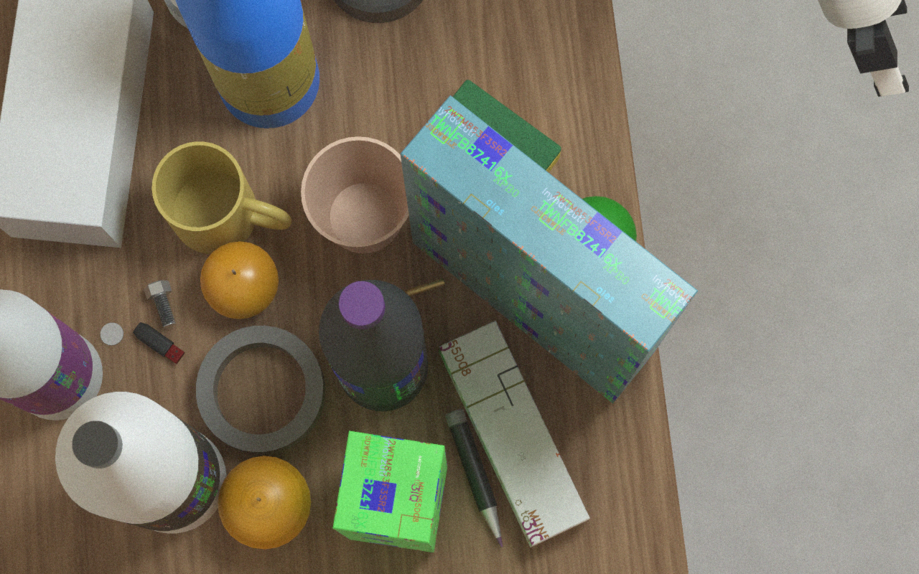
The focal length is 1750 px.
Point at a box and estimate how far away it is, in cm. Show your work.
Position in the image: (513, 434)
Endpoints: (466, 334), (560, 533)
Size in the image = √((560 - 466)² + (533 - 334)²) = 220 px
Actual size ≈ 17.8 cm
Distance from the camera = focal length · actual size / size in the image = 1750 · 17.8 / 220 = 141.6 cm
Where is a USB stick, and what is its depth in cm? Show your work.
Position in the image: (158, 342)
Endpoints: (136, 327), (180, 358)
Size in the image = √((180 - 136)² + (358 - 327)²) = 54 px
Actual size ≈ 4.5 cm
Distance from the camera = focal length · actual size / size in the image = 1750 · 4.5 / 54 = 145.8 cm
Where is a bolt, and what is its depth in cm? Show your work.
Position in the image: (161, 300)
Endpoints: (155, 281), (170, 326)
Size in the image = √((170 - 155)² + (326 - 281)²) = 47 px
Actual size ≈ 3.9 cm
Distance from the camera = focal length · actual size / size in the image = 1750 · 3.9 / 47 = 145.2 cm
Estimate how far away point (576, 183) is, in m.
1.494
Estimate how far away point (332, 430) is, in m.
1.456
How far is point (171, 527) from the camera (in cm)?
136.6
